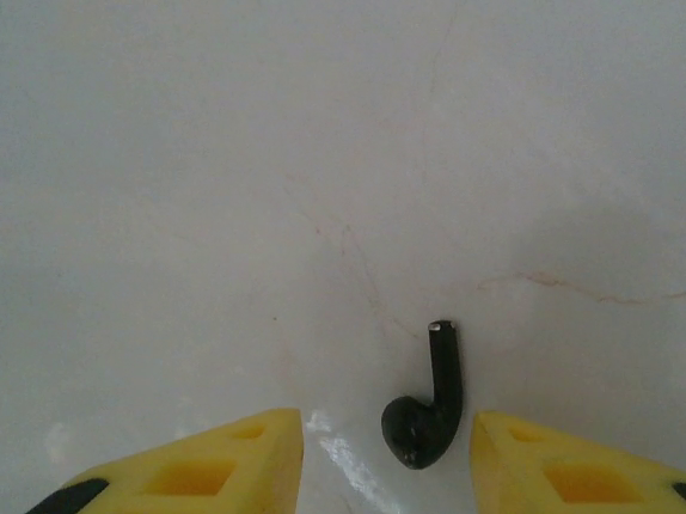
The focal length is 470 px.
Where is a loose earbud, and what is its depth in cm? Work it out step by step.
Location: (421, 422)
Endpoints: (399, 460), (459, 347)
Apparent span = √((459 - 399)² + (460 - 347)²) = 128 px
Real span ≈ 2.8 cm
Distance = focal length × real span / apparent span = 470 × 2.8 / 128 = 10.3 cm
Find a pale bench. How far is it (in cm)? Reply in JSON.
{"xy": [360, 155], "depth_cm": 11.5}
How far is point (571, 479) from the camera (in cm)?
7.1
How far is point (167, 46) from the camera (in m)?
0.138
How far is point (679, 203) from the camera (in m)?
0.091
